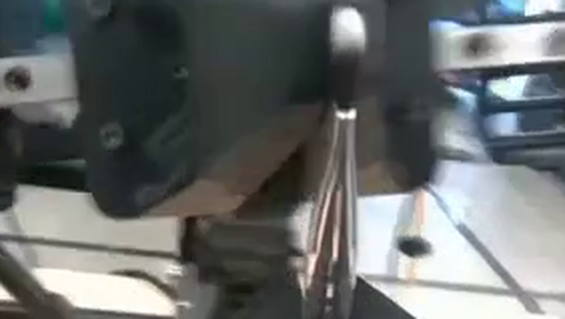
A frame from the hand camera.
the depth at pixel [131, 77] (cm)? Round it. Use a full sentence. Along the camera's viewing axis, pixel [131, 77] is 13cm out.
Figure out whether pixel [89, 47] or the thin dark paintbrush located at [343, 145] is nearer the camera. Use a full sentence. Looking at the thin dark paintbrush located at [343, 145] and pixel [89, 47], what sits nearer the lens is the thin dark paintbrush located at [343, 145].
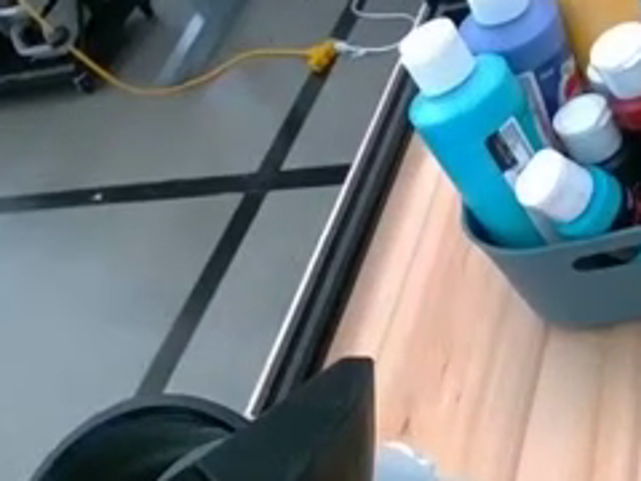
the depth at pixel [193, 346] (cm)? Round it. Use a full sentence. Along the camera's viewing axis, pixel [193, 346] is 191cm out.
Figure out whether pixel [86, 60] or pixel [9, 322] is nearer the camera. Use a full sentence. Looking at pixel [9, 322] and pixel [86, 60], what sits nearer the lens is pixel [9, 322].
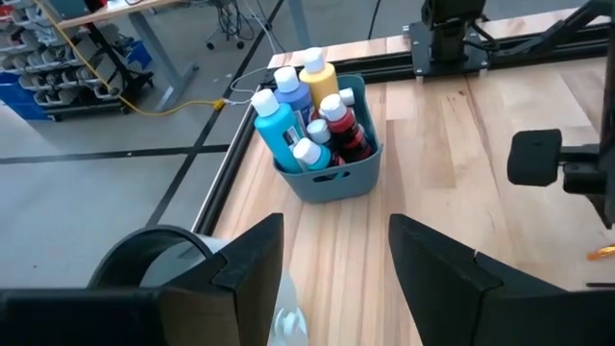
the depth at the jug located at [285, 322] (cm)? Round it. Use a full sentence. Along the camera's viewing axis, the jug located at [285, 322] is 24cm out.
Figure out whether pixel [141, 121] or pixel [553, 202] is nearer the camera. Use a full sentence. Looking at pixel [553, 202] and pixel [141, 121], what sits nearer the lens is pixel [553, 202].
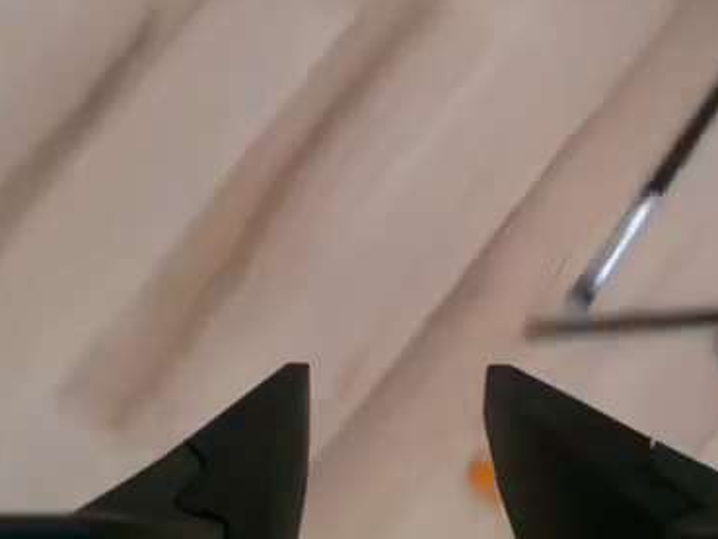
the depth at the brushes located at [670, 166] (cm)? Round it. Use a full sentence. Along the camera's viewing axis, the brushes located at [670, 166] is 26cm out.
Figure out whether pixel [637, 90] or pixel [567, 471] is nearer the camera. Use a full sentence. Looking at pixel [567, 471] and pixel [637, 90], what sits nearer the lens is pixel [567, 471].
